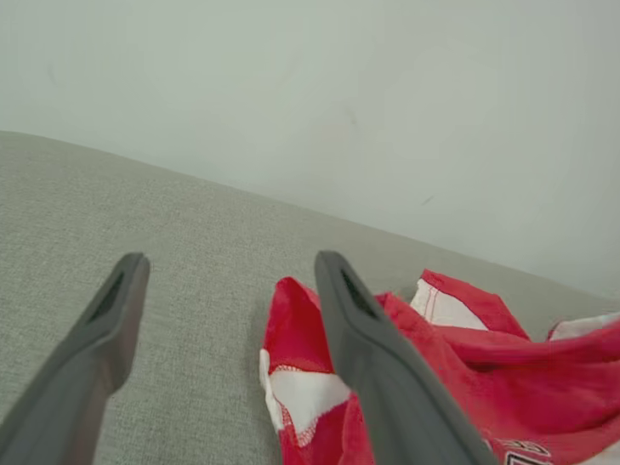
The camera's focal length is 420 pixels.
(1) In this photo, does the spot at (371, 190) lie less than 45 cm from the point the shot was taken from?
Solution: No.
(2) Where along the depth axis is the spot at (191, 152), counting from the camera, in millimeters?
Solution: 590 mm.
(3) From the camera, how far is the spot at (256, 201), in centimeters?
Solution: 42.1 cm.
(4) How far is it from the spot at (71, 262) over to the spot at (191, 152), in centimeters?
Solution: 37.4 cm.
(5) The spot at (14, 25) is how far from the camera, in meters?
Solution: 0.465 m.
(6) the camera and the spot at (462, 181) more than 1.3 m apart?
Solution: No.
